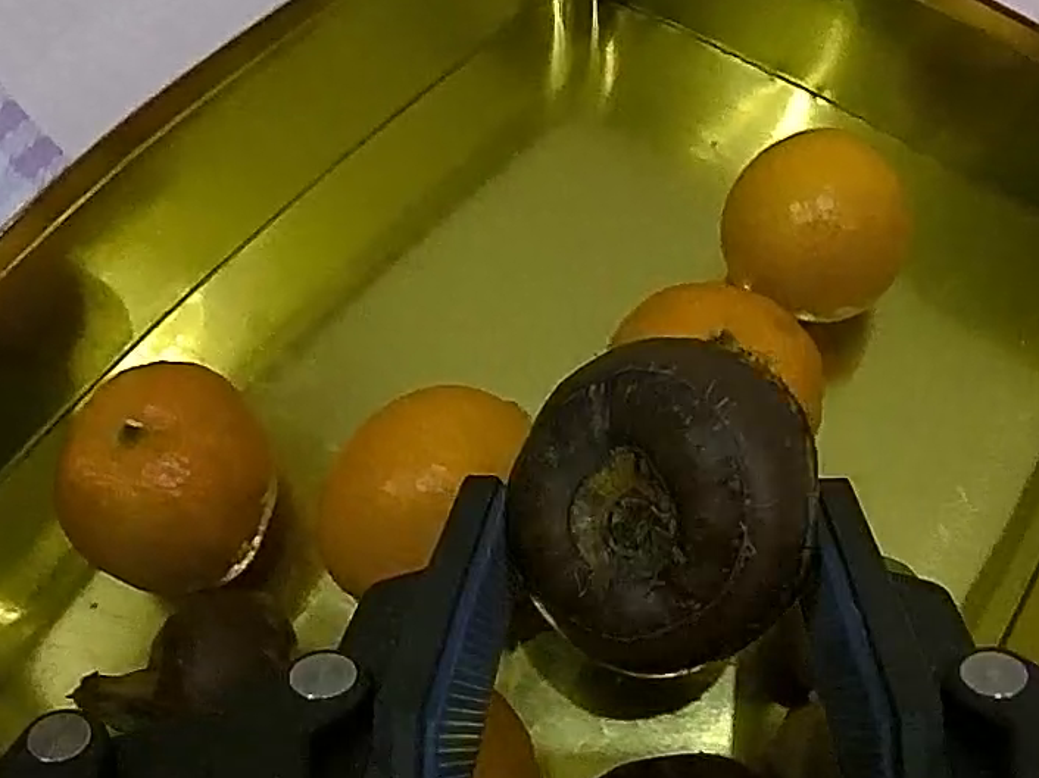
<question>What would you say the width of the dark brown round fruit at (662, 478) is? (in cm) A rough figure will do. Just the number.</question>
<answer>4</answer>
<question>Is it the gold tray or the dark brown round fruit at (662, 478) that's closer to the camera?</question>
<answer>dark brown round fruit</answer>
